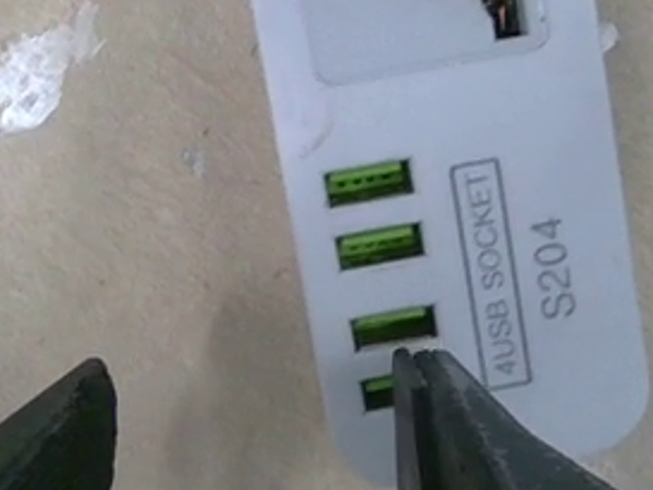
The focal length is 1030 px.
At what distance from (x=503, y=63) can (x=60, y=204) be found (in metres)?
0.081

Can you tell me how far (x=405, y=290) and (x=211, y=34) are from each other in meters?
0.058

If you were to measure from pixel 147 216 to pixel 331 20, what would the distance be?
0.180ft

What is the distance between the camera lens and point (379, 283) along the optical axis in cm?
14.9

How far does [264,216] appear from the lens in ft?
0.589

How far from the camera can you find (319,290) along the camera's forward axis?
0.490 ft

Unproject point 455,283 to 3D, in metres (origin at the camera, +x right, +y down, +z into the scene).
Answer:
(0.019, 0.005, 0.149)

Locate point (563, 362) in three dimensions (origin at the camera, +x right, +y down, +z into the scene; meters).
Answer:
(0.035, 0.017, 0.151)

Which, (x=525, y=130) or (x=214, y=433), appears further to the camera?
(x=214, y=433)

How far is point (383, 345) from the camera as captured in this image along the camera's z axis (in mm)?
151

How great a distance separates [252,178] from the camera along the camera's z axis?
0.178 metres

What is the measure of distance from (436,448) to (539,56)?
63 mm

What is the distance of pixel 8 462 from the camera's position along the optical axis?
100 millimetres

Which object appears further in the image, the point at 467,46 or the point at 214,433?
the point at 214,433

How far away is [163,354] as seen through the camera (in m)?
0.183

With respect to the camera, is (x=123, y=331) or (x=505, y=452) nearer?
(x=505, y=452)

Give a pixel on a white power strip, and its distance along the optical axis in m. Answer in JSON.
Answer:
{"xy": [443, 173], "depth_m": 0.147}

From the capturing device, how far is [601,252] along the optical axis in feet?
0.488
